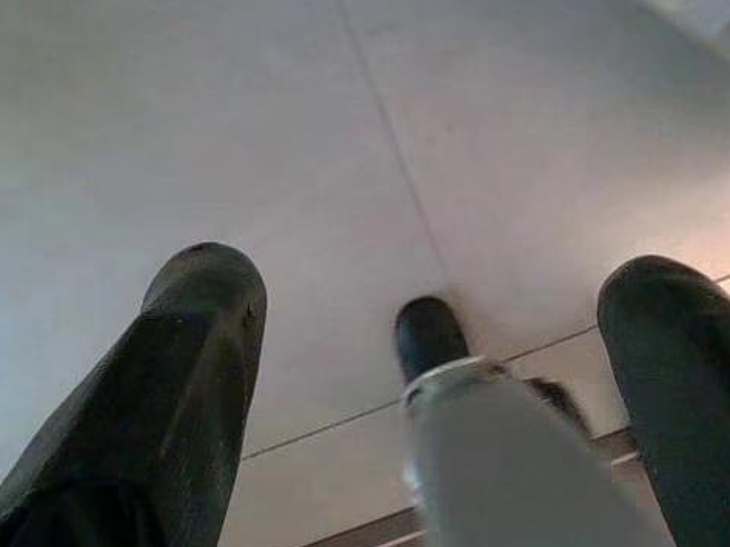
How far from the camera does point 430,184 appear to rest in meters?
0.635

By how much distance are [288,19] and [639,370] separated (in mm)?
624

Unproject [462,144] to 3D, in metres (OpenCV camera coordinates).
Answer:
(0.099, -0.132, 0.631)

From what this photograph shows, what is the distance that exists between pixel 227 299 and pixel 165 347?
1.4cm

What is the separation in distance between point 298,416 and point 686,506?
60.3cm

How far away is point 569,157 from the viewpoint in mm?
623

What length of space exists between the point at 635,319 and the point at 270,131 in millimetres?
589

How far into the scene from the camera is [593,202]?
0.623 meters

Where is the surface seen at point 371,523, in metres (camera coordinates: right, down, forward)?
(0.008, 0.258, 0.657)

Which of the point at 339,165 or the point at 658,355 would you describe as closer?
the point at 658,355

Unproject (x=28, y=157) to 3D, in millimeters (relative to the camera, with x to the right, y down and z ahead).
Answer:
(-349, -120, 664)

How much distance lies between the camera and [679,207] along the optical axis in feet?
2.022

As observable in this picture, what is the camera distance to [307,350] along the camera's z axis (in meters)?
0.654

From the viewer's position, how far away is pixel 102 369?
7.0 centimetres

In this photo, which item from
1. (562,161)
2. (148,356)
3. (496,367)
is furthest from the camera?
(562,161)

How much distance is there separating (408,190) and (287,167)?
0.126 metres

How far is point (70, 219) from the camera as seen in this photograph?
66.3cm

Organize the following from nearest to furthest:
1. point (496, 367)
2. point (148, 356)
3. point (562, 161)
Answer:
point (148, 356) → point (496, 367) → point (562, 161)

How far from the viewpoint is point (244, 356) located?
0.087 meters

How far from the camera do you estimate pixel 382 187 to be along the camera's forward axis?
0.639 metres

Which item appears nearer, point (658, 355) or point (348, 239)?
point (658, 355)

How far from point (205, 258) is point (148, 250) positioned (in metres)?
0.599
